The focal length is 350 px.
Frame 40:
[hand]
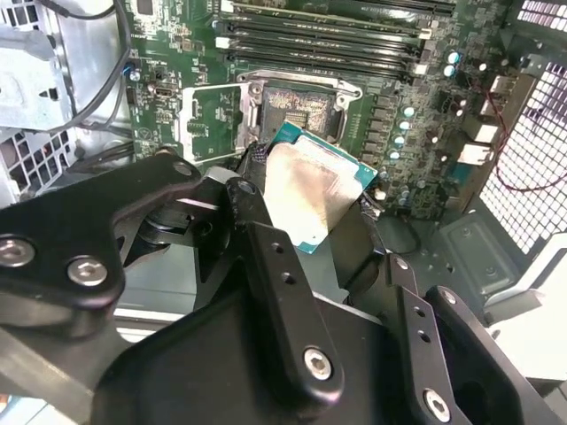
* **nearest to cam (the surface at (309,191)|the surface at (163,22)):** the surface at (309,191)
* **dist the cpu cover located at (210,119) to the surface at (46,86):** 0.124 m
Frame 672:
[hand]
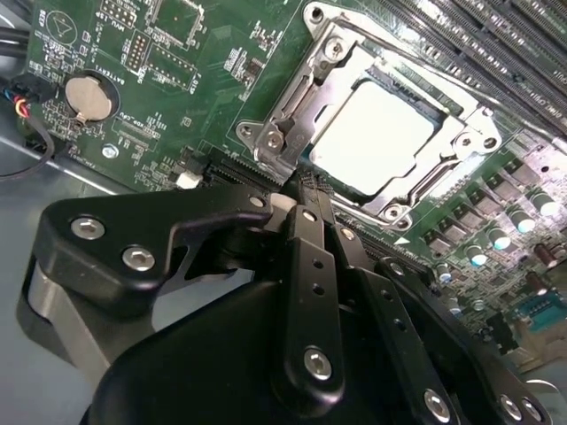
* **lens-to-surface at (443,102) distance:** 0.146 m
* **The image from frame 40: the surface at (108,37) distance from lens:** 0.279 m
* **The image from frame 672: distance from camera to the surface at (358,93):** 0.139 m
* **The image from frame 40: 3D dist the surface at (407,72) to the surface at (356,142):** 0.071 m
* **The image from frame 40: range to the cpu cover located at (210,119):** 0.304 m
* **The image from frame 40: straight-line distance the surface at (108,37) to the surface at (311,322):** 0.302 m
